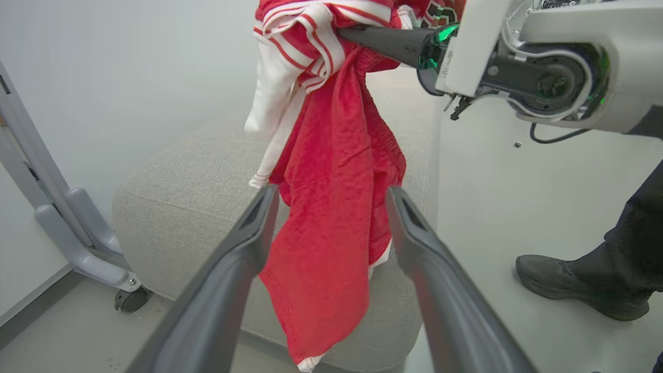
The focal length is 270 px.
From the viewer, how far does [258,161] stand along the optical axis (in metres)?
0.480

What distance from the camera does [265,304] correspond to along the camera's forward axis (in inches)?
15.90

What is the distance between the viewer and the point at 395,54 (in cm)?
21.0

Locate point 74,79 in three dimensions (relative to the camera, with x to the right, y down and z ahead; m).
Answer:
(-0.608, -0.257, 0.601)

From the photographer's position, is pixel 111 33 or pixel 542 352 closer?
pixel 542 352

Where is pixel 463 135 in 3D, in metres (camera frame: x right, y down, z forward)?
(0.749, -0.291, 1.553)

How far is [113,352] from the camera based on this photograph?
0.542 meters

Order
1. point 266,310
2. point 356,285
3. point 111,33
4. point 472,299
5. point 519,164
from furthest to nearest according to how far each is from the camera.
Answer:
point 519,164, point 111,33, point 266,310, point 356,285, point 472,299

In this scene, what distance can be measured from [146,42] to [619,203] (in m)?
1.713

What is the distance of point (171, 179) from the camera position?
0.460m

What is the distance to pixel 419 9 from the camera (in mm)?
237

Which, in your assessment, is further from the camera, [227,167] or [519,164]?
[519,164]

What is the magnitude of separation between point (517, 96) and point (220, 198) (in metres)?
0.391

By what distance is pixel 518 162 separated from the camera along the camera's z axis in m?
1.266

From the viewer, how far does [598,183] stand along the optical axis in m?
1.103

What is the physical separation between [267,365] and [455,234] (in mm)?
668

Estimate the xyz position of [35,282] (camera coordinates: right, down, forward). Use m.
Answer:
(-0.712, 0.229, 0.574)

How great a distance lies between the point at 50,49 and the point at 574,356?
132.3 centimetres

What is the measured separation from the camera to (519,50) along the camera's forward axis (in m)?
0.171

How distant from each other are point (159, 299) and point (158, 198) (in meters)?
0.387

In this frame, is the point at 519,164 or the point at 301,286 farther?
the point at 519,164

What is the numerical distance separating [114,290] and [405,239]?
88.5 cm

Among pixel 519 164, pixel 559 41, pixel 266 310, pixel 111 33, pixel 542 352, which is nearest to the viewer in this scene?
pixel 559 41
